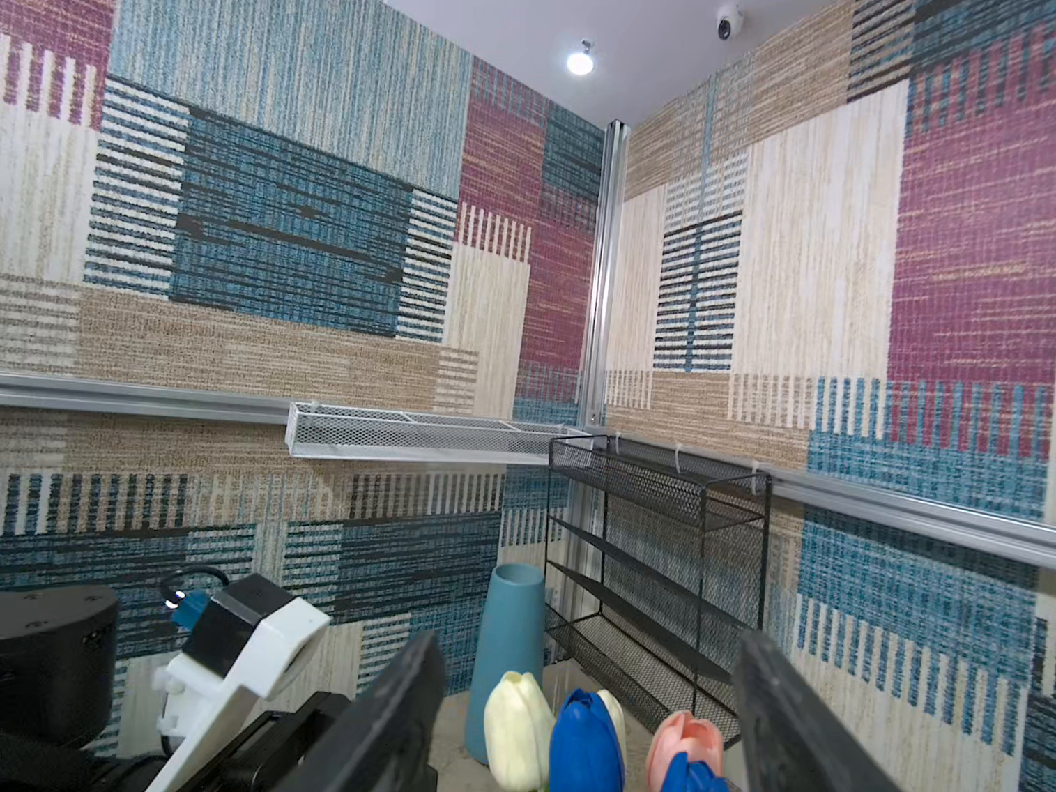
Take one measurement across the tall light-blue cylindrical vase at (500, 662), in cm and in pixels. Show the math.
Physical size ≈ 8.7 cm
Edge pixels: (475, 659), (542, 669)
Apparent size = √((542 - 475)² + (669 - 659)²) = 68 px
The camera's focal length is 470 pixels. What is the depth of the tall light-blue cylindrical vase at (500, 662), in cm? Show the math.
Distance from the camera = focal length × physical size / apparent size = 470 × 8.7 / 68 = 60.1 cm
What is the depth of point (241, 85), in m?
0.575
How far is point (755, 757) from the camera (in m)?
0.087
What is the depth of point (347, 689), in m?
0.701
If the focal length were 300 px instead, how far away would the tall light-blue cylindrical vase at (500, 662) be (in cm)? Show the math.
Distance from the camera = focal length × physical size / apparent size = 300 × 8.7 / 68 = 38.4 cm
